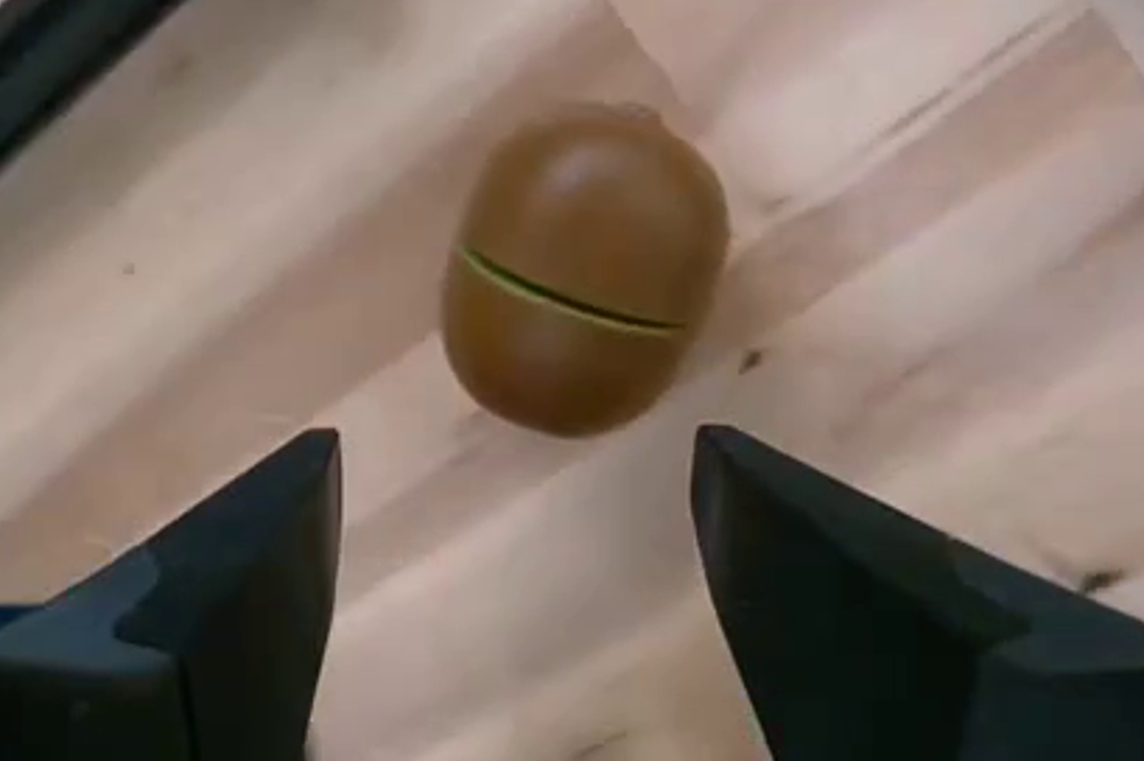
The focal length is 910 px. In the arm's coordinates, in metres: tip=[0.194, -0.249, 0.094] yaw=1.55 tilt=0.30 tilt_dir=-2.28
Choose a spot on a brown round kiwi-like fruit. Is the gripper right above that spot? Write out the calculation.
Brown round kiwi-like fruit: pixel (597, 222)
Spot straight below the gripper: (576, 359)
Offset right in the image ≈ 0.002 m
Offset up in the image ≈ 0.025 m
Image right, in the arm's axes = (cos(yaw), sin(yaw)) = (cos(1.55), sin(1.55)) = (0.021, 1.000)
Image up, in the arm's axes = (-sin(yaw), cos(yaw)) = (-1.000, 0.021)
Move = offset right * image right + offset up * image up = 0.002 * (0.021, 1.000) + 0.025 * (-1.000, 0.021) = (-0.025, 0.003) m
New position = tip + move = (0.194, -0.249) + (-0.025, 0.003) = (0.169, -0.246) m
Length of the move = sqrt((-0.025)^2 + 0.003^2) = 0.025 m
Lined up (within 0.02 m)? 0.025 >= 0.02, so no
